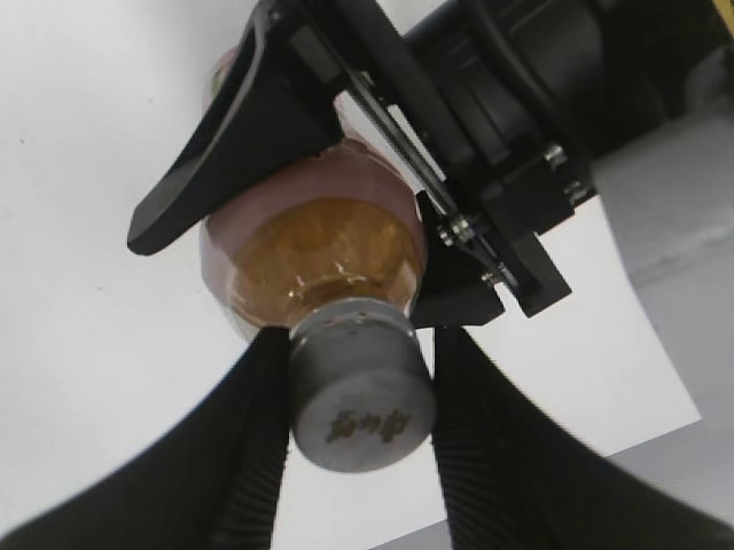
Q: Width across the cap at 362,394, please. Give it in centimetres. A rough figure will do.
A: 3 centimetres
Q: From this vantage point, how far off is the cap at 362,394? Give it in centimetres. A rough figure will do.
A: 10 centimetres
